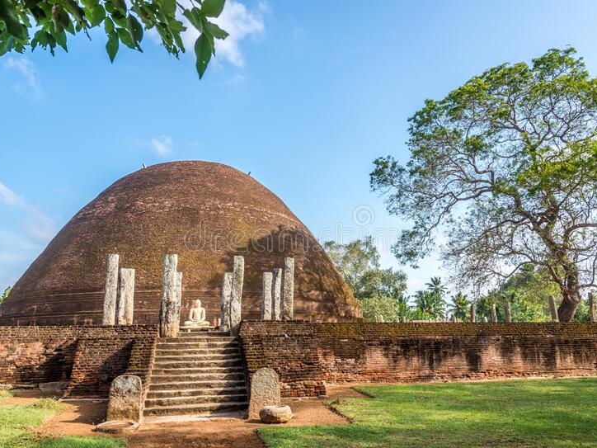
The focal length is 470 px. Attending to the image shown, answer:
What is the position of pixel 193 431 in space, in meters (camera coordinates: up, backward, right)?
(-2.59, -5.88, -1.32)

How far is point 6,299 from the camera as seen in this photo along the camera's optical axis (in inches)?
685

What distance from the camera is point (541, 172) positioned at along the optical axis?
43.0 ft

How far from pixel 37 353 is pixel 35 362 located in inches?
6.8

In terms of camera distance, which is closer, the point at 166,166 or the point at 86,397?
the point at 86,397

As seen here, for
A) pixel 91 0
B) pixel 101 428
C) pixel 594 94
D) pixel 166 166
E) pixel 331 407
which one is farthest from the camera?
pixel 166 166

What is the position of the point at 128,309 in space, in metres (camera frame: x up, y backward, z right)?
(-1.93, -10.60, -3.84)

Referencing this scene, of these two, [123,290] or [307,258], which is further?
[307,258]

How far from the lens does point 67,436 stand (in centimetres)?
540

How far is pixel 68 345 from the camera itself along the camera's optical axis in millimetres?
9385

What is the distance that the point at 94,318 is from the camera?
14.4 meters

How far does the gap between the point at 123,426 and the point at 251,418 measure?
170 centimetres

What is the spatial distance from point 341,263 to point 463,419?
2418 cm

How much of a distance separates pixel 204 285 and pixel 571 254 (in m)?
11.3

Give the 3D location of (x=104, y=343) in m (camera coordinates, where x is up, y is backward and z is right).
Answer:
(-2.18, -8.58, -3.54)

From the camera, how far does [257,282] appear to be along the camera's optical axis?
15.9 m

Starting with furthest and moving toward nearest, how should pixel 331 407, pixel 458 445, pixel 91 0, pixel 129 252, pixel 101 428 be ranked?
pixel 129 252 → pixel 331 407 → pixel 101 428 → pixel 458 445 → pixel 91 0

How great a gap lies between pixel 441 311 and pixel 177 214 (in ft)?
114

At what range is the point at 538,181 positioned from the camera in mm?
13412

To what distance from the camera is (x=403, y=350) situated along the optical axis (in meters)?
10.4

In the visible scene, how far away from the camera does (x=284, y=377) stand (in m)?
8.25

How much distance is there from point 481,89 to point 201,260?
1073 centimetres

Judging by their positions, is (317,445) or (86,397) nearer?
(317,445)
